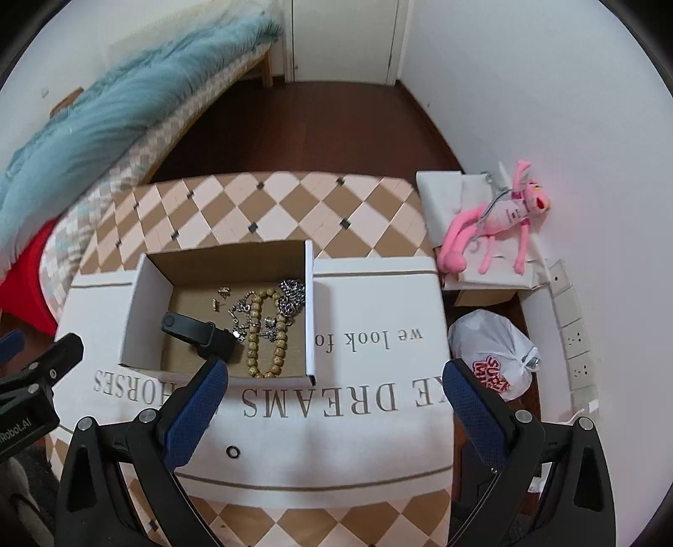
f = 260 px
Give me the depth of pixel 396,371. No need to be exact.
25 centimetres
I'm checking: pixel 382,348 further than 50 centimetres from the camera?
No
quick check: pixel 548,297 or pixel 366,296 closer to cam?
Pixel 366,296
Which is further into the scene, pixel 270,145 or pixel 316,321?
Pixel 270,145
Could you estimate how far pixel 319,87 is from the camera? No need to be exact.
161 centimetres
